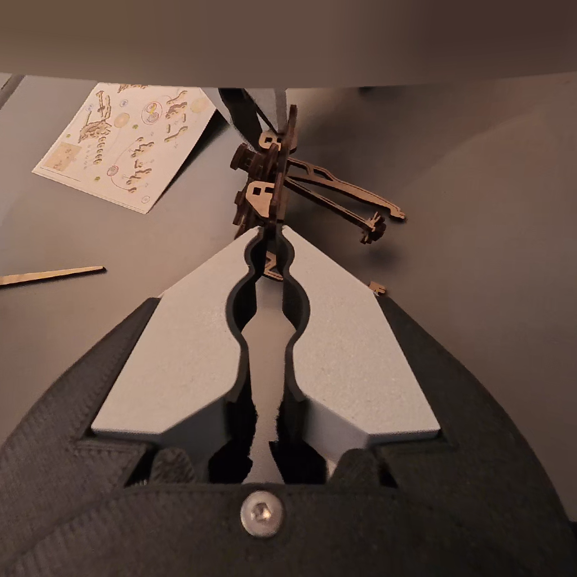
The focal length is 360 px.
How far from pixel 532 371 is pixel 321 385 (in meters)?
0.123

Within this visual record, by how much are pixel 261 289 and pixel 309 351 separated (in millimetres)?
118

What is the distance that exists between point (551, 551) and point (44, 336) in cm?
24.0

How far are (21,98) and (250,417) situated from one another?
42.5 cm

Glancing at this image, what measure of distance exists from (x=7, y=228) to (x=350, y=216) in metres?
0.261

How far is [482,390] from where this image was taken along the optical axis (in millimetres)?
75

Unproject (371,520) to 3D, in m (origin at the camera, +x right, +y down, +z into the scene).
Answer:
(0.011, 0.031, 0.053)

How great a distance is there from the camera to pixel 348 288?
0.329ft

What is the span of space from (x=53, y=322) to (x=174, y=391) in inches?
7.33

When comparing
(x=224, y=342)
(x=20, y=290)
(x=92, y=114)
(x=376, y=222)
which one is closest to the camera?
(x=224, y=342)

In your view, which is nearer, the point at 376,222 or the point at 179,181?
the point at 376,222

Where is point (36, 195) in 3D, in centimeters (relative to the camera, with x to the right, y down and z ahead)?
(-20.4, -7.5, 27.8)

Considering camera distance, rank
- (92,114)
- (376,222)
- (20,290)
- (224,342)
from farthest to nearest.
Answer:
(92,114) → (20,290) → (376,222) → (224,342)

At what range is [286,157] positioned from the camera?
0.163 metres

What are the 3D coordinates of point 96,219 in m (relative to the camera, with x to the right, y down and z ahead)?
(-0.138, -0.050, 0.249)

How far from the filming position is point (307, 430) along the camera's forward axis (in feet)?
0.245

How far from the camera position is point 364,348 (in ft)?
0.271

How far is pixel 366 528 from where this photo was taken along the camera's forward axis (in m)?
0.052

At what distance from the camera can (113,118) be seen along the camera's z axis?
29.1cm

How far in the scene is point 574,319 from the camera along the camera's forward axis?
0.526 ft

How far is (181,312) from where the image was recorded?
0.091 metres
